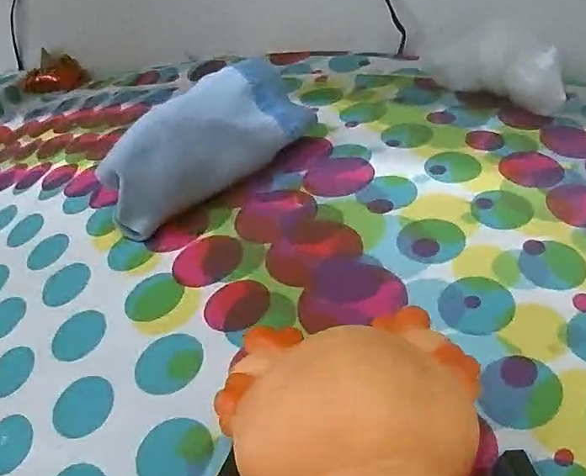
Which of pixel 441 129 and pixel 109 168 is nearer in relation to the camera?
pixel 109 168

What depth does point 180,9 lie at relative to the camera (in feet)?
1.179

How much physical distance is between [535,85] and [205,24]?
24.4 cm

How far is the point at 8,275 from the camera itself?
0.227 metres

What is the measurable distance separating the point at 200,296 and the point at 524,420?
117mm

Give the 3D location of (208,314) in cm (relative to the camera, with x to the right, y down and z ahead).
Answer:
(-2.9, 2.6, 17.6)

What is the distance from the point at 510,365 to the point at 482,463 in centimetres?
3.3

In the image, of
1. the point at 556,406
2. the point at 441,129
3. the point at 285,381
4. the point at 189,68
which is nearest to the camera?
the point at 285,381

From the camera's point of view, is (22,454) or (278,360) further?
(22,454)

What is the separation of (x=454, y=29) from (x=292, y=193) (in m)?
0.161

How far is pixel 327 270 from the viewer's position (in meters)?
0.181

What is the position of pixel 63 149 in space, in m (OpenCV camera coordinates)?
(-0.153, -0.063, 0.320)

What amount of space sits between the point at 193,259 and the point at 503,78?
16.7cm

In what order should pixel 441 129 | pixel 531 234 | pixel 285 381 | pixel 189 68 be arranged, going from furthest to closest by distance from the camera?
pixel 189 68 → pixel 441 129 → pixel 531 234 → pixel 285 381

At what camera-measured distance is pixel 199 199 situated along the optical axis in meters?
0.221

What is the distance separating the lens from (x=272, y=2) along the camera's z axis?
0.329 metres

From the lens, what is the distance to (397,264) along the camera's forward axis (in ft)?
0.577

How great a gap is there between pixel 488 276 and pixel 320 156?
105 mm

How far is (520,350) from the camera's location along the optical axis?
139mm

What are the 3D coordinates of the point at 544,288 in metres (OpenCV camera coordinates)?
(0.082, 0.015, 0.155)

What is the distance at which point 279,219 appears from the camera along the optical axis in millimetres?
209

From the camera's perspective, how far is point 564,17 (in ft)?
0.823

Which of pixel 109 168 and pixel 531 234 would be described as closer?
pixel 531 234
